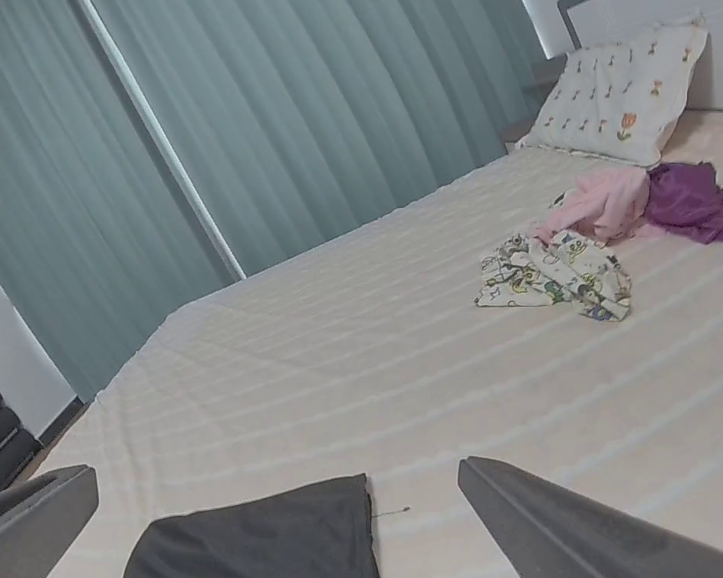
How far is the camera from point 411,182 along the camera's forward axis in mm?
1835

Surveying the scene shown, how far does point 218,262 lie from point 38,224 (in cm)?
113.6

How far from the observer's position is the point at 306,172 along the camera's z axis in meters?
1.789

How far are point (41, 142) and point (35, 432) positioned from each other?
1738 mm

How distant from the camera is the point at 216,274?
6.401ft

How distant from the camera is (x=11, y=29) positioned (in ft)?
4.343

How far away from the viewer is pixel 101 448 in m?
0.760

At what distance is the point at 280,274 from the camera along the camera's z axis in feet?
4.852

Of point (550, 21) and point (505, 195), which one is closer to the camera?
point (505, 195)

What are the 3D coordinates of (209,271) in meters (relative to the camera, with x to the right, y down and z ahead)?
(-0.777, -0.086, 1.944)

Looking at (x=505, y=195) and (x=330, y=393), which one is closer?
(x=330, y=393)

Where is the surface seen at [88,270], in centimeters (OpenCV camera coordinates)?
(-153.4, -9.3, 190.5)

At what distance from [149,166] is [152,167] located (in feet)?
0.069

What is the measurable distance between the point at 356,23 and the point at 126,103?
115.5 cm

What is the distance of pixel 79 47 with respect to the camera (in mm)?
1436

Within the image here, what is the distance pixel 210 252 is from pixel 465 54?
1.540 meters

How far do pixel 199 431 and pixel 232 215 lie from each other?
134.3 centimetres

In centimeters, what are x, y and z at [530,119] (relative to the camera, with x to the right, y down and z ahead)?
(79.5, -75.1, 171.7)

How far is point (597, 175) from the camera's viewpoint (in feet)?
2.266

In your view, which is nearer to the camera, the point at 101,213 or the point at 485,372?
the point at 485,372

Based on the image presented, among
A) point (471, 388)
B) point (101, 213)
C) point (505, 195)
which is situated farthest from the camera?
point (101, 213)

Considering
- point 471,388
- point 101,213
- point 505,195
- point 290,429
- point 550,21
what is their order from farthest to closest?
point 101,213
point 550,21
point 505,195
point 290,429
point 471,388

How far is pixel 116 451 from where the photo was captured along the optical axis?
730 millimetres
